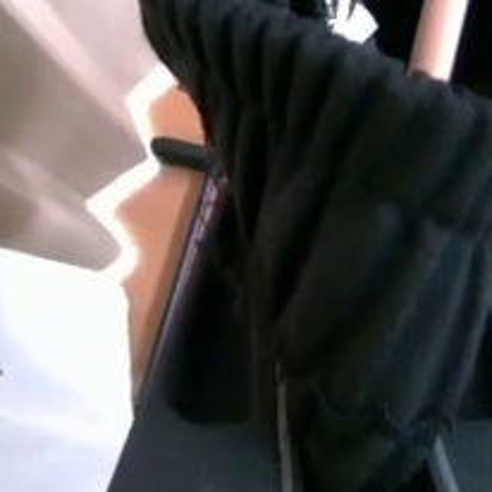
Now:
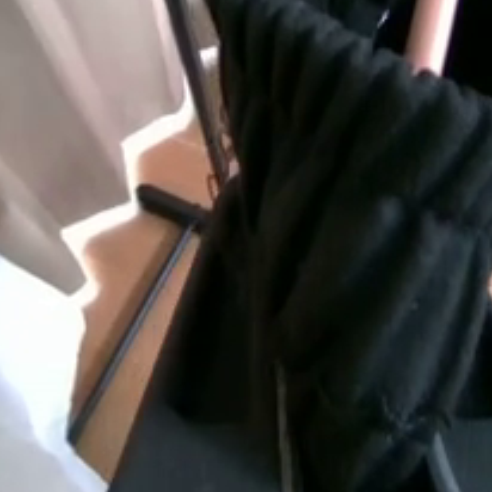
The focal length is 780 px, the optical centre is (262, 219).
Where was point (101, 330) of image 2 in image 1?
[146, 297]
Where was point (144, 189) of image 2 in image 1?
[159, 143]
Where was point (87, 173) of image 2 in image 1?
[95, 139]
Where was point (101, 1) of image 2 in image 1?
out of view
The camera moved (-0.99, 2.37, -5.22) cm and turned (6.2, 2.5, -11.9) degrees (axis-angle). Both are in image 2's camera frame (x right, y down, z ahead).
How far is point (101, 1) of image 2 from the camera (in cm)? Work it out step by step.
Same point in image 1: out of view, so can't triangulate
Estimated depth ≈ 109.6 cm
